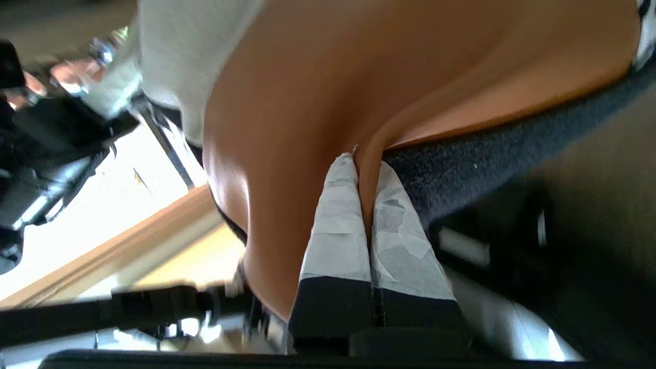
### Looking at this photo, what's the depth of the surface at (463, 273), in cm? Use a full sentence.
Looking through the camera, the surface at (463, 273) is about 41.0 cm away.

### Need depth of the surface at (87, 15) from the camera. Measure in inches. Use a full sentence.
From where the picture was taken, the surface at (87, 15) is about 17.4 in away.

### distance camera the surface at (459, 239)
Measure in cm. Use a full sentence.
The camera is separated from the surface at (459, 239) by 44.6 cm.

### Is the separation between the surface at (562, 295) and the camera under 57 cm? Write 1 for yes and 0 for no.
1

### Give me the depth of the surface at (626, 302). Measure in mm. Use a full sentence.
The camera sees the surface at (626, 302) at a depth of 341 mm.

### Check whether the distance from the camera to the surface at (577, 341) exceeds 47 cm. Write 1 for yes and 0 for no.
0

